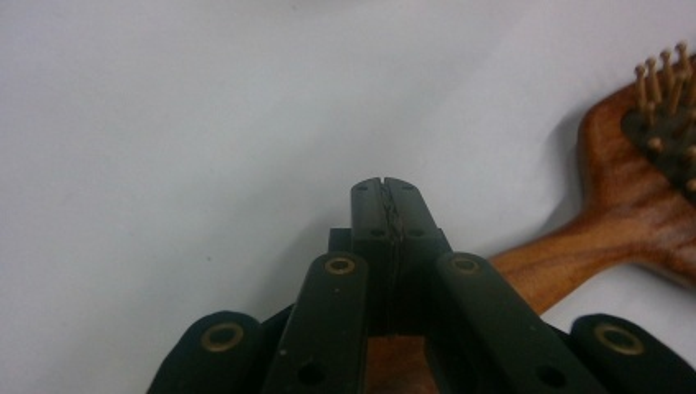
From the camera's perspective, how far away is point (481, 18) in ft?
0.541

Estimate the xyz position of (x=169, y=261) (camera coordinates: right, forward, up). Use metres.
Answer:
(-0.066, 0.131, -0.024)

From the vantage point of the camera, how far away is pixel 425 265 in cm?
7.9

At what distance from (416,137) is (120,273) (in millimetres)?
123

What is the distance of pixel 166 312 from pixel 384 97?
11.8cm

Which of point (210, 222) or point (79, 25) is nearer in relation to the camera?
point (210, 222)

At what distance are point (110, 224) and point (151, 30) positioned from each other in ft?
0.324

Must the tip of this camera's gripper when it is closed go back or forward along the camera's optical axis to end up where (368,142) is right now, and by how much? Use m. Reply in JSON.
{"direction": "forward", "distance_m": 0.033}

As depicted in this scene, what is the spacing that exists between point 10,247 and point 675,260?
0.716 feet

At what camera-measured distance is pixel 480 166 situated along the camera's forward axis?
0.453ft

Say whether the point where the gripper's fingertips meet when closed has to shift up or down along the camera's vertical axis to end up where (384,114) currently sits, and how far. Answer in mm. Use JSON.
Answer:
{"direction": "up", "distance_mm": 37}

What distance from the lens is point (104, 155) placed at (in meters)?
0.149

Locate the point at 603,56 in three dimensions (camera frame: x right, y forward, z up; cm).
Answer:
(11.1, 15.4, 6.1)

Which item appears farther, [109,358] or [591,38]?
[591,38]

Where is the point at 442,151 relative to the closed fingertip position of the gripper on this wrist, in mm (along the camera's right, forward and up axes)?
(27, 30, 20)

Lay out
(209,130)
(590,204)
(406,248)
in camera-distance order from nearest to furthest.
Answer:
1. (406,248)
2. (590,204)
3. (209,130)

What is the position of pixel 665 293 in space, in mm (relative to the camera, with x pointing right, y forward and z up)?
(106, 118, -32)

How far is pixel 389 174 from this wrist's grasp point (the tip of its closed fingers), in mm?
30

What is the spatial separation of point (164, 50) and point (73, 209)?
83 millimetres

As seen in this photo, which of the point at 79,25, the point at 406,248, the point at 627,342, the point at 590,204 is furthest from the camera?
the point at 79,25

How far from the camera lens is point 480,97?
15.0cm

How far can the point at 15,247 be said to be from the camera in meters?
0.136

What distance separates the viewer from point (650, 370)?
0.165 feet

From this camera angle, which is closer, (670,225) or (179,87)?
(670,225)

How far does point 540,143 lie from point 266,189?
0.360ft

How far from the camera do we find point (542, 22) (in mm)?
163

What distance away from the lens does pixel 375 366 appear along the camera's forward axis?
8.5 centimetres
